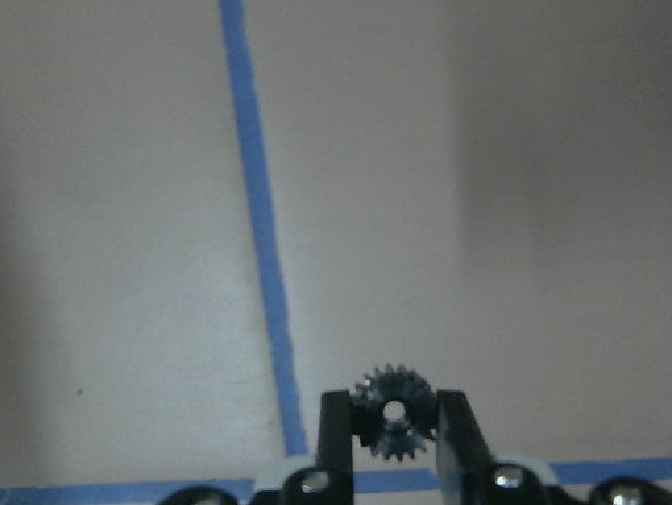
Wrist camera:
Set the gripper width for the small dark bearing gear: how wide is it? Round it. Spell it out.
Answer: Two centimetres
